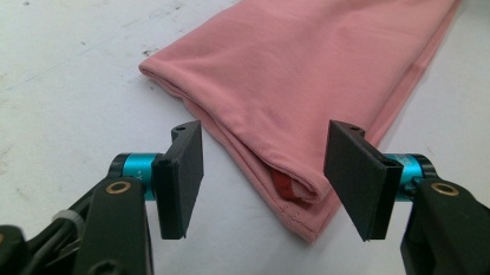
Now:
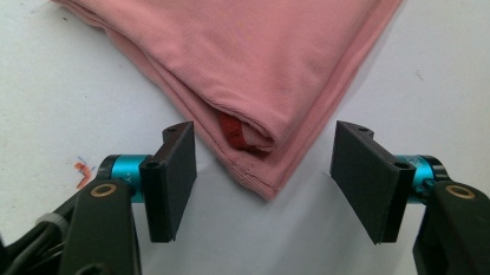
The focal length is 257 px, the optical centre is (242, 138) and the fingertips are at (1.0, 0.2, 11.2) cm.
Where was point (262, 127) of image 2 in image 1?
[309, 184]
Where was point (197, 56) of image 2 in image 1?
[257, 125]
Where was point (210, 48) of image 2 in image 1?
[266, 120]
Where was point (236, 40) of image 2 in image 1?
[285, 115]
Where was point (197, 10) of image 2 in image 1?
[257, 91]
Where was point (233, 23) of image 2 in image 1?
[283, 102]
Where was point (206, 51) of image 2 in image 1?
[263, 122]
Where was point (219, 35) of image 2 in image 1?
[272, 111]
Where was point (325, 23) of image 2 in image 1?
[353, 107]
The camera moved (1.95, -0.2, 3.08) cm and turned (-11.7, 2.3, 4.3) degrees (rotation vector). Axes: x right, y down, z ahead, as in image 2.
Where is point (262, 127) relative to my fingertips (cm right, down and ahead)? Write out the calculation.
Same point in image 1: (309, 184)
Lens distortion: small
With the camera's turn undone = (309, 184) rotated by (11.7, -2.3, -4.3) degrees = (298, 126)
Shift in x = 298 - 262 = 36 px
Pixels from centre = 298 - 242 = 56 px
Depth = (focal length × move right - pixels from centre × move ahead) / shift = (257 × 1.95 - 56 × 3.08) / 36 = (501.15 - 172.48) / 36 = 328.67 / 36 = 9.1 cm
Right of the camera = (x - centre x) × depth / focal length = (262 - 242) × 9.1 / 257 = 0.7 cm
Down from the camera = (y - centre y) × depth / focal length = (127 - 138) × 9.1 / 257 = -0.4 cm
From the fingertips = (right, down, depth) - fingertips = (0.7, -0.4, 9.1) - (1.0, 0.2, 11.2) = (-0.3, -0.6, -2.1) cm
Would the fingertips close on that exact spot? maybe
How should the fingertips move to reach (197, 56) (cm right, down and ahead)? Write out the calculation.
Same point in image 1: (257, 125)
Lens distortion: small
With the camera's turn undone = (257, 125) rotated by (11.7, -2.3, -4.3) degrees = (244, 70)
Shift in x = 244 - 197 = 47 px
Pixels from centre = 244 - 242 = 2 px
Depth = (focal length × move right - pixels from centre × move ahead) / shift = (257 × 1.95 - 2 × 3.08) / 47 = (501.15 - 6.16) / 47 = 494.99 / 47 = 10.5 cm
Right of the camera = (x - centre x) × depth / focal length = (197 - 242) × 10.5 / 257 = -1.8 cm
Down from the camera = (y - centre y) × depth / focal length = (56 - 138) × 10.5 / 257 = -3.4 cm
From the fingertips = (right, down, depth) - fingertips = (-1.8, -3.4, 10.5) - (1.0, 0.2, 11.2) = (-2.8, -3.6, -0.7) cm
Would the fingertips close on that exact spot? no
